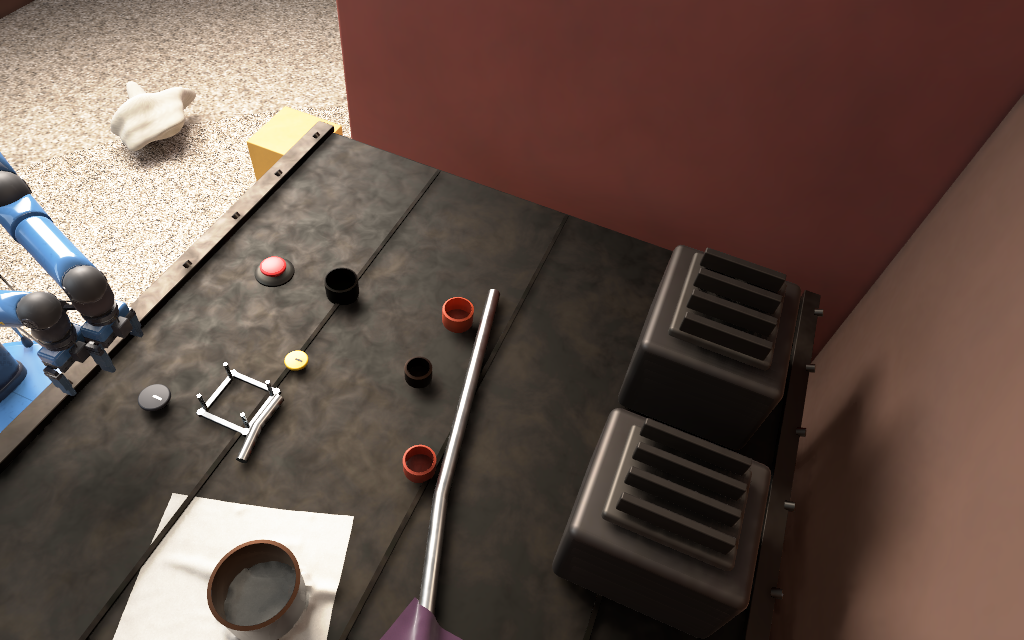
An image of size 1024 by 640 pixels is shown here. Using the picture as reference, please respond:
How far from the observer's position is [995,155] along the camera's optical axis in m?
1.851

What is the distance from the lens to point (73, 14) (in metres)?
3.970

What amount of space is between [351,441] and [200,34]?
11.025ft

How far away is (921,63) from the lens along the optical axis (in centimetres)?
186.5

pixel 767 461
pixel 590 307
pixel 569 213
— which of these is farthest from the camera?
pixel 569 213

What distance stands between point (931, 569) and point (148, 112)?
3.489 m

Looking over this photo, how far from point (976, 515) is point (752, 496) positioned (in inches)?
16.74

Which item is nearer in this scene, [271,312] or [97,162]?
[271,312]

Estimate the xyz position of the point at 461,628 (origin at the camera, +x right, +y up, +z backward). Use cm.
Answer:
(-10.5, -64.3, -141.5)

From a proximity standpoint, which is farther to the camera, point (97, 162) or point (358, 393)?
point (97, 162)

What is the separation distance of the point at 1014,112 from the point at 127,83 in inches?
141.36

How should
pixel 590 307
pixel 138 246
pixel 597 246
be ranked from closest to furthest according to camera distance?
pixel 590 307 → pixel 597 246 → pixel 138 246

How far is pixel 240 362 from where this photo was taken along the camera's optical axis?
5.763 ft

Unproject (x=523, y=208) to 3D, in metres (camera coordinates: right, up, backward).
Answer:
(0.038, 0.364, -2.215)

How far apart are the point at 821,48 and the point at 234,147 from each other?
2.702m

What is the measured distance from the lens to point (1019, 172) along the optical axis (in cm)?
168.2

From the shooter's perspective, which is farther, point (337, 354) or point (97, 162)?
point (97, 162)

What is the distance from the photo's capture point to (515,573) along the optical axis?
1495 mm

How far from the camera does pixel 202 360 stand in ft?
5.739

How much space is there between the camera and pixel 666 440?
137.8 centimetres

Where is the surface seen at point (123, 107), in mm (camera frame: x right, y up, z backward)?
(-1807, 988, -3157)

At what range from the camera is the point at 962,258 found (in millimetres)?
1813

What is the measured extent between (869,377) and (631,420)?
3.636 ft
